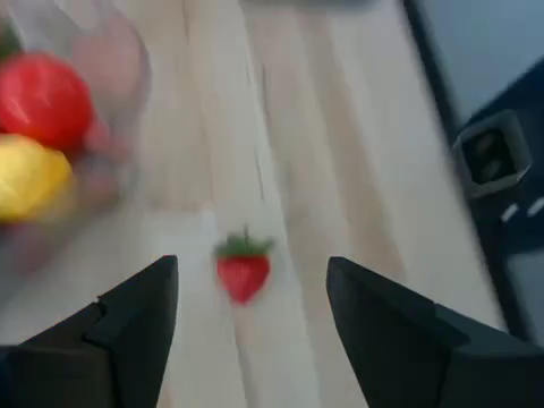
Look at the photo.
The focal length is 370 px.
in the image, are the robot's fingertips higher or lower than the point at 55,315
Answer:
In the image, the robot's fingertips appear higher than the point at 55,315.
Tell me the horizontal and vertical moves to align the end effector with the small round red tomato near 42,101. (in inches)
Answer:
Approximately 4.4 inches left and 1.6 inches up.
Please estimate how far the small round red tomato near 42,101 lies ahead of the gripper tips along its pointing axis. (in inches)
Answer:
4.7 inches or so.
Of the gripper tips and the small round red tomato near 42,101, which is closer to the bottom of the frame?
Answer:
The gripper tips are nearer the bottom of the frame than the small round red tomato near 42,101.
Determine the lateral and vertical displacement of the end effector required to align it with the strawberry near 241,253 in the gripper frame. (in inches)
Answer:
You'd move 0.1 inches right and 2.0 inches down.
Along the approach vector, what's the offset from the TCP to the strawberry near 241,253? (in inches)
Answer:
Looks like 4.4 inches.
